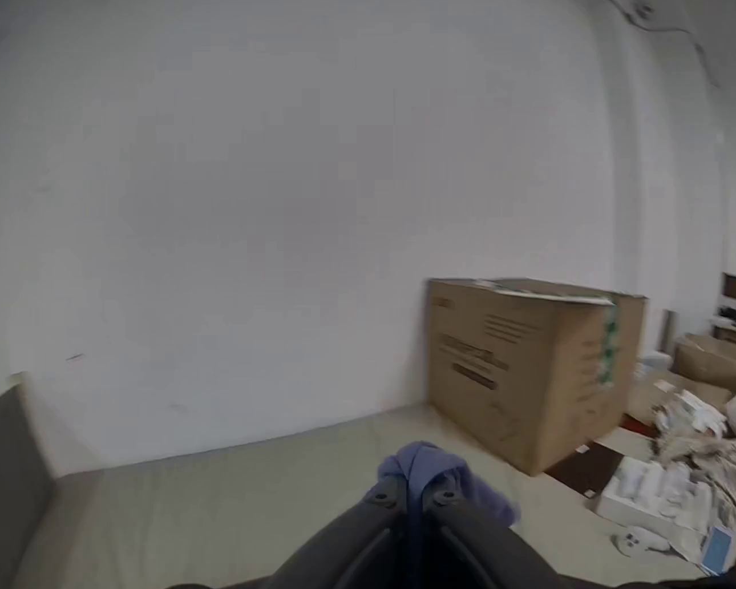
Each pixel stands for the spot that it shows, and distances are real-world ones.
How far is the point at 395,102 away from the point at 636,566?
153.8 centimetres

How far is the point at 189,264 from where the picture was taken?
91.0 centimetres

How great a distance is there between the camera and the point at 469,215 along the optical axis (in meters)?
1.257

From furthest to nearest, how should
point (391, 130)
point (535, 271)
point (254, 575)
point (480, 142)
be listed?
point (535, 271) > point (480, 142) > point (391, 130) > point (254, 575)

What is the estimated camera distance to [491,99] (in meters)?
1.234

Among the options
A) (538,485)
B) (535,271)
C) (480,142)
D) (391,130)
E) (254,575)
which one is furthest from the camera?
(535,271)

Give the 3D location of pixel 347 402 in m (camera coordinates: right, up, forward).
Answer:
(-0.082, -0.390, 1.141)

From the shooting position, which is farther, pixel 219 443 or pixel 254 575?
pixel 219 443

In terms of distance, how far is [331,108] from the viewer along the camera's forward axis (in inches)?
39.89

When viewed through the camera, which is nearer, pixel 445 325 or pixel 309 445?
pixel 309 445

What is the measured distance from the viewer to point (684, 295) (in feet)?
6.063

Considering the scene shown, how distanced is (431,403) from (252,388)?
0.689 metres

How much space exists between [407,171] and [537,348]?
0.769 metres

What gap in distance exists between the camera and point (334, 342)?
1.107 meters

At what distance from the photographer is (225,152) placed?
91.3cm

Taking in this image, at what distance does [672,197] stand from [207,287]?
10.254 feet

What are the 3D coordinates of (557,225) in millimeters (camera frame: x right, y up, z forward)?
(956, 391, 1466)

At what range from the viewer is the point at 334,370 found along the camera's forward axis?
3.653 feet

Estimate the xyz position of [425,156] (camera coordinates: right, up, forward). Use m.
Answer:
(0.201, 0.528, 1.155)

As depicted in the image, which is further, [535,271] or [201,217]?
[535,271]

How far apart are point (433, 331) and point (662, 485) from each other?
0.922 metres

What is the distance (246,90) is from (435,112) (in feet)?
2.276

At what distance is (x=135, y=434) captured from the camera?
0.854 meters
